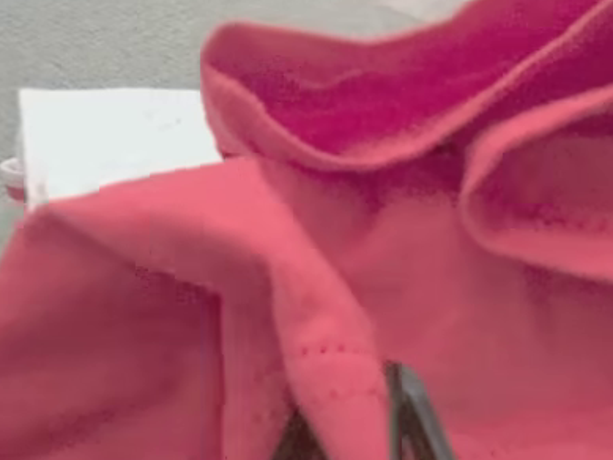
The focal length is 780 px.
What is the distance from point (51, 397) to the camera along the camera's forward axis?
0.348 feet

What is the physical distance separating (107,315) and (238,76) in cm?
3.8

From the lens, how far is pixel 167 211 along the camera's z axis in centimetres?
9.8

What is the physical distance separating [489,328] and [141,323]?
47 millimetres

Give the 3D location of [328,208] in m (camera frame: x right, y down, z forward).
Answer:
(0.003, -0.003, 0.108)

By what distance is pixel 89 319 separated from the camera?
10.5cm

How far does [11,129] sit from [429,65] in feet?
0.593

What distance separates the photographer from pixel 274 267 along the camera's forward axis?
9.3cm

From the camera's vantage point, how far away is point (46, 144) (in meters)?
0.160

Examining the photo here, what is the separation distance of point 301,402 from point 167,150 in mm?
87

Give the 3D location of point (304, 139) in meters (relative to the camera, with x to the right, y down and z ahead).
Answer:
(0.000, -0.013, 0.114)

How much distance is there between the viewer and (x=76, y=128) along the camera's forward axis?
0.164 metres

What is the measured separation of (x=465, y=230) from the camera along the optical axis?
0.102m

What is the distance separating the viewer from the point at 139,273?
10.4cm

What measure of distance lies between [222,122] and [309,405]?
47 millimetres

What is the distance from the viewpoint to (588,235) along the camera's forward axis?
0.333 ft

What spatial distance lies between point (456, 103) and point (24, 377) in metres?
0.071

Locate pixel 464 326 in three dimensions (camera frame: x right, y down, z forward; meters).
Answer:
(0.021, 0.013, 0.102)
